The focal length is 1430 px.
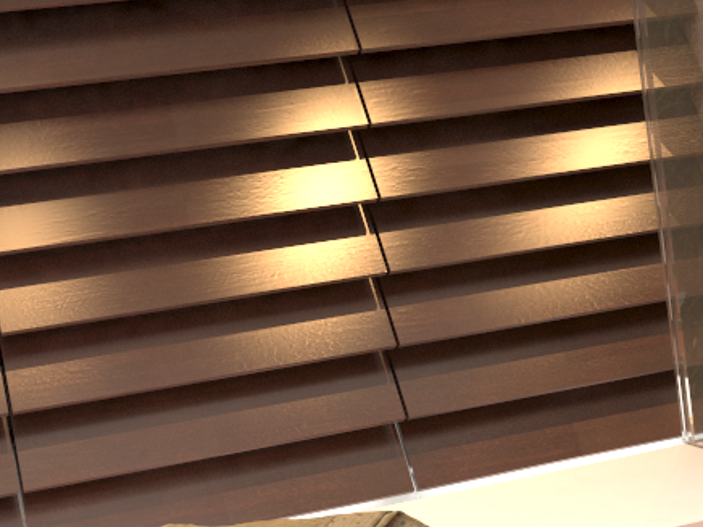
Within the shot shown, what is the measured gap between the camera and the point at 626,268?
392 cm

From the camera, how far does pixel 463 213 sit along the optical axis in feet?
12.4

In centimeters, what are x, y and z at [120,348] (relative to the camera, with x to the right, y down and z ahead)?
(-57, 21, 350)

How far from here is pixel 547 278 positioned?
3.86m

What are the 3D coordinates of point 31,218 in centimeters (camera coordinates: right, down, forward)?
(-77, -11, 340)

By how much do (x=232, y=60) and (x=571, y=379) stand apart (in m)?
1.24

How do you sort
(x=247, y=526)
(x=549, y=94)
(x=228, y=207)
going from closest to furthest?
(x=247, y=526) → (x=228, y=207) → (x=549, y=94)

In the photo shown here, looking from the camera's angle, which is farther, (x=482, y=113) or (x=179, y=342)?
(x=482, y=113)

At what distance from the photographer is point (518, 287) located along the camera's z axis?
3820 millimetres

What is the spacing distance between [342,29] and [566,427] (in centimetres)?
122

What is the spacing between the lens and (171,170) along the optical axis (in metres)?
3.54

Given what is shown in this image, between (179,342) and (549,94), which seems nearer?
(179,342)

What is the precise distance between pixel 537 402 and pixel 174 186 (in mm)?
1156

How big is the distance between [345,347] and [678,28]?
1829mm

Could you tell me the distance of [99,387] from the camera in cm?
344

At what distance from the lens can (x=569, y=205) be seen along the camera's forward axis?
3.86 meters

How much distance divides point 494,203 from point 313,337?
24.4 inches

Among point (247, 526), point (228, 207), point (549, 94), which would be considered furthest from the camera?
point (549, 94)

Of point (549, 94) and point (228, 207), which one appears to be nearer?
point (228, 207)

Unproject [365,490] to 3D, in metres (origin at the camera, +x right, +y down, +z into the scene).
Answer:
(0.03, 0.58, 3.67)

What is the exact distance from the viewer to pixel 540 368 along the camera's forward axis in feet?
12.6

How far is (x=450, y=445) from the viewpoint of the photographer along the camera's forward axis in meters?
3.77

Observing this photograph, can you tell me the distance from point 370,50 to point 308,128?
0.26 meters
